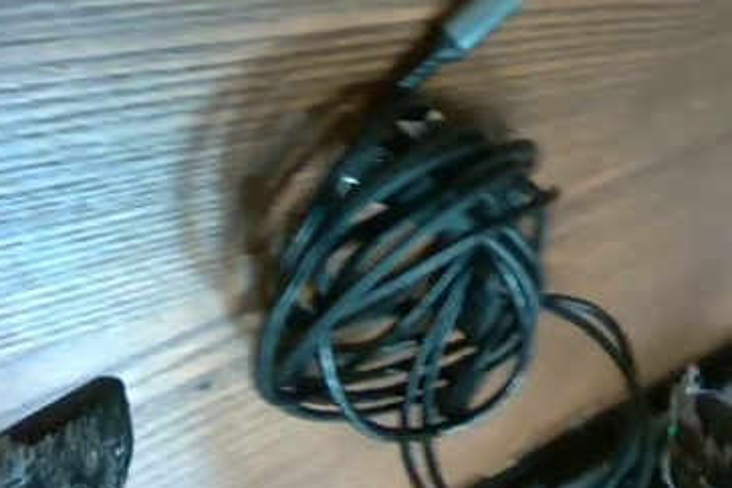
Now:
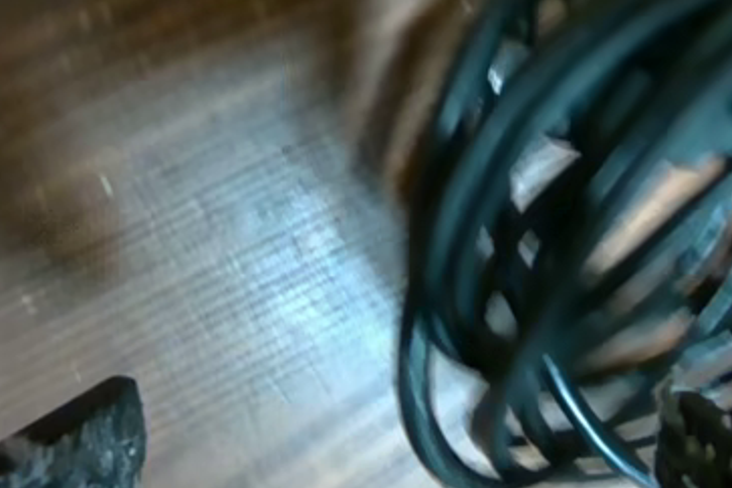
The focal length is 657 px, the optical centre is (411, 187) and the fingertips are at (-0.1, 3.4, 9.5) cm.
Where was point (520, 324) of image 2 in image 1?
[317, 306]
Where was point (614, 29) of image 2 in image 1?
[430, 157]
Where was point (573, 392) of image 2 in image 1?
[332, 354]
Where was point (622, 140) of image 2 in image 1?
[406, 209]
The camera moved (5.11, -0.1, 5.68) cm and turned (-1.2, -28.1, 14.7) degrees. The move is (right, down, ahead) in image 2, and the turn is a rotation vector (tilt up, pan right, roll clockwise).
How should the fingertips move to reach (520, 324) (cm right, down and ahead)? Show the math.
In image 1: (317, 306)
Lens distortion: small
Without the rotation = (317, 306) rotated by (1.2, 28.1, -14.7) degrees = (681, 276)
Parallax in x = 681 - 520 = 161 px
Pixels from centre = 681 - 411 = 270 px
Depth = (focal length * move right - pixels from centre * move ahead) / parallax = (657 * 5.11 - 270 * 5.68) / 161 = (3357.27 - 1533.6) / 161 = 1823.67 / 161 = 11.3 cm
Right of the camera = (x - centre x) * depth / focal length = (520 - 411) * 11.3 / 657 = 1.9 cm
Down from the camera = (y - centre y) * depth / focal length = (324 - 187) * 11.3 / 657 = 2.4 cm
From the fingertips = (right, down, depth) - fingertips = (1.9, 2.4, 11.3) - (-0.1, 3.4, 9.5) = (2.0, -1.0, 1.8) cm
If I closed now, would that point be between the fingertips? no
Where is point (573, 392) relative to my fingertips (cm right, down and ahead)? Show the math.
In image 1: (332, 354)
Lens distortion: small
Without the rotation = (332, 354) rotated by (1.2, 28.1, -14.7) degrees = (711, 324)
Parallax in x = 711 - 573 = 138 px
Pixels from centre = 711 - 411 = 300 px
Depth = (focal length * move right - pixels from centre * move ahead) / parallax = (657 * 5.11 - 300 * 5.68) / 138 = (3357.27 - 1704) / 138 = 1653.27 / 138 = 12.0 cm
Right of the camera = (x - centre x) * depth / focal length = (573 - 411) * 12.0 / 657 = 3.0 cm
Down from the camera = (y - centre y) * depth / focal length = (392 - 187) * 12.0 / 657 = 3.7 cm
From the fingertips = (right, down, depth) - fingertips = (3.0, 3.7, 12.0) - (-0.1, 3.4, 9.5) = (3.1, 0.3, 2.5) cm
If I closed now, would that point be between the fingertips? no
